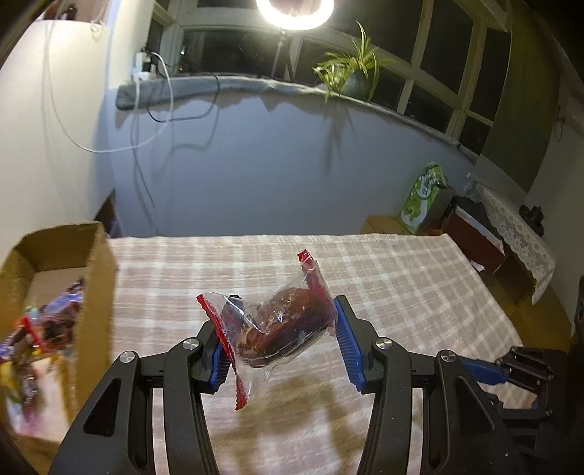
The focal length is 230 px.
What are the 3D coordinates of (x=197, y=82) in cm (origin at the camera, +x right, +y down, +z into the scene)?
(-23.3, -41.6, 43.6)

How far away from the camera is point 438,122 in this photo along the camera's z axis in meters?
1.442

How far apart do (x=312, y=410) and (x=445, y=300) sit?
0.257 m

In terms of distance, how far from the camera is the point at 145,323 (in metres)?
0.178

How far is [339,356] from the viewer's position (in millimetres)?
198

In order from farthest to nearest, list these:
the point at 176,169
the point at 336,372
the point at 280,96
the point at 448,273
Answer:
1. the point at 176,169
2. the point at 280,96
3. the point at 448,273
4. the point at 336,372

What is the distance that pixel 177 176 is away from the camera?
1.989 feet

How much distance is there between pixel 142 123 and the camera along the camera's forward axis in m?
0.461

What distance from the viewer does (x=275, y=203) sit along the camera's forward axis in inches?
29.92

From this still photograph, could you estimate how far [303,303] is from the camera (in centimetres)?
10.0

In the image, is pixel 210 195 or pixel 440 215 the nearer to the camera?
pixel 210 195

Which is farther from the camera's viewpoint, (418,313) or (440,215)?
(440,215)

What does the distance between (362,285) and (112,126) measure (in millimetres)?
724

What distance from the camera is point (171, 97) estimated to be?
1.428 ft

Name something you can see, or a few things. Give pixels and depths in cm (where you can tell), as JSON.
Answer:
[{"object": "potted plant", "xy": [352, 71], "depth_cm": 49.5}, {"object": "lace-covered cabinet", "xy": [511, 234]}, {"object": "pale wall", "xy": [274, 160], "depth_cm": 65.6}, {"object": "ring lamp", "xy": [294, 14]}]

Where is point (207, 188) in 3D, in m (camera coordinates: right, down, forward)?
(-0.253, -0.171, 0.660)

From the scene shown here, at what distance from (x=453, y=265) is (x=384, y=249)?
166 millimetres

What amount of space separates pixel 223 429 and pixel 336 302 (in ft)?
0.460
